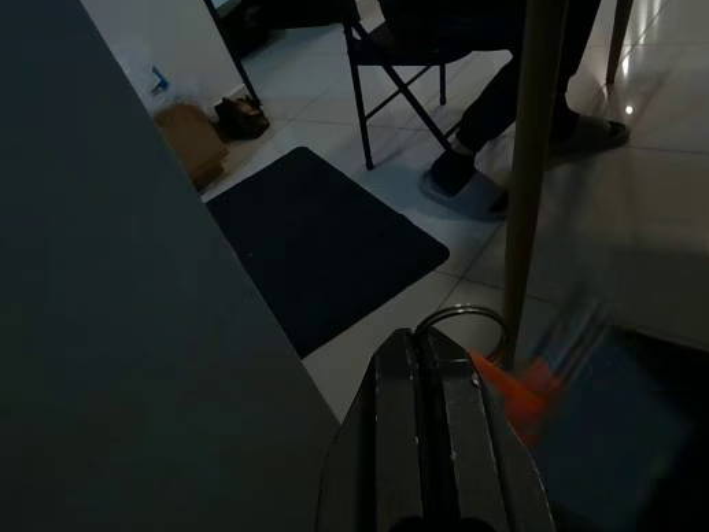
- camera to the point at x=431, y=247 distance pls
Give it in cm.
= 128.8
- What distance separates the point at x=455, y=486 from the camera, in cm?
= 6.9
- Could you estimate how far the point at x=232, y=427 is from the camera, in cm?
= 44.6
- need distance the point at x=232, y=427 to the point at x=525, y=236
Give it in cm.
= 56.1
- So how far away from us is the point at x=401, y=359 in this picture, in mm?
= 93
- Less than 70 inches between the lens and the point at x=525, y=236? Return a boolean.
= True
